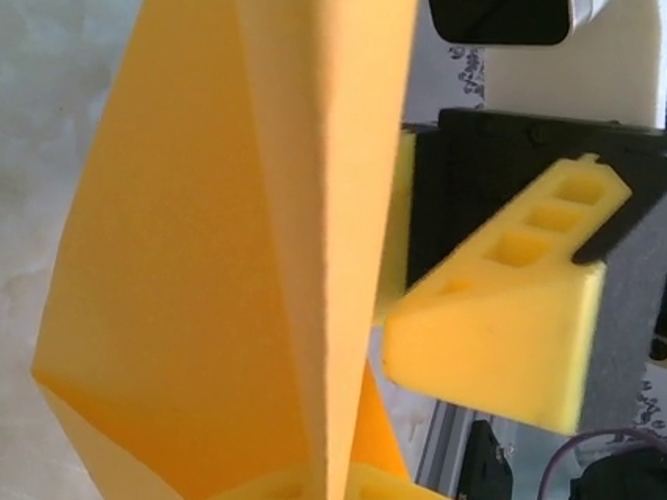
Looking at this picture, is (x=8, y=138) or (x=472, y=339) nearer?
(x=472, y=339)

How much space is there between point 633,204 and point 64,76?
0.665 ft

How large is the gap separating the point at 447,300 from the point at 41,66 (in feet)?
0.62

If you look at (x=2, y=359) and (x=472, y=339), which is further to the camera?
(x=2, y=359)

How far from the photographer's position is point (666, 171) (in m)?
0.12

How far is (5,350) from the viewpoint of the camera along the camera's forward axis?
0.598ft

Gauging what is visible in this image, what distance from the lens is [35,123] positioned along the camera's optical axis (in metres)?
0.21

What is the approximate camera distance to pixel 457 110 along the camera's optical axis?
0.517 feet

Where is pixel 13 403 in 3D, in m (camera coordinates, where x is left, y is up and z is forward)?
(0.095, -0.046, 0.180)

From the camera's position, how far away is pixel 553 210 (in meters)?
0.11

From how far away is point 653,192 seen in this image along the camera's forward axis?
111 mm

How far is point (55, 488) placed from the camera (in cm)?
18.4

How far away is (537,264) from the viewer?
3.89 inches

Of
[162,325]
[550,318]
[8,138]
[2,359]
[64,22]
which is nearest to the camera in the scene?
[550,318]

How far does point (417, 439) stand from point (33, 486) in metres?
0.27

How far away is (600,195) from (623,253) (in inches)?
0.60

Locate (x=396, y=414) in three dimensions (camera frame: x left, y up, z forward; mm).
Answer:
(-40, -103, 384)

